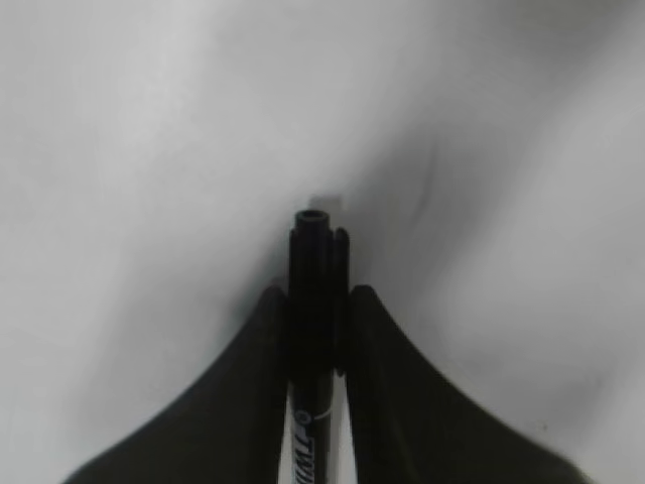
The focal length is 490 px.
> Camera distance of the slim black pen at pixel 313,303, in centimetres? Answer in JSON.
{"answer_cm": 11.7}
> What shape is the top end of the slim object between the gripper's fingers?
Round, like a small ring.
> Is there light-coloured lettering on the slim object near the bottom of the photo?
Yes, there is light lettering on its side.
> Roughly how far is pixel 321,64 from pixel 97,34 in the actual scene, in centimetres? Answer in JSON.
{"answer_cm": 5.0}
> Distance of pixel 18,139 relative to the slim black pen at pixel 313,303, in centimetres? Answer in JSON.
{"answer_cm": 7.9}
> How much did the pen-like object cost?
Can't tell from the photo.
